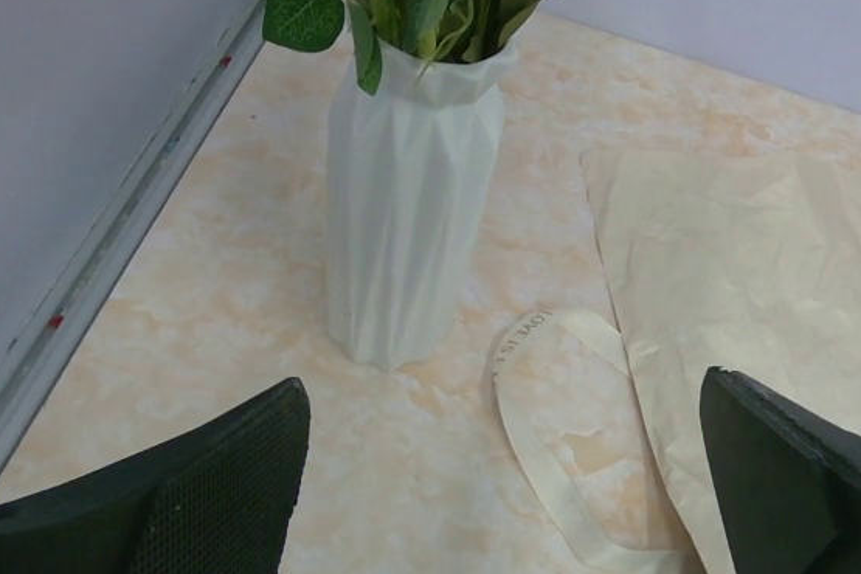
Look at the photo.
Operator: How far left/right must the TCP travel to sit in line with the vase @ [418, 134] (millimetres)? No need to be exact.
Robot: 39 millimeters to the left.
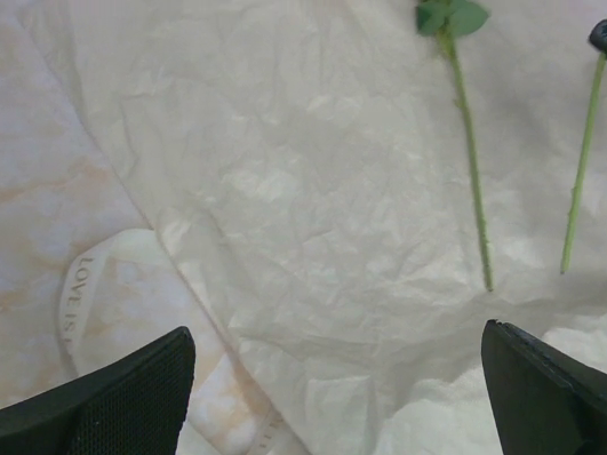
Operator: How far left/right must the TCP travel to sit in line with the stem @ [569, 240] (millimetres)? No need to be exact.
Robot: 217 millimeters to the right.
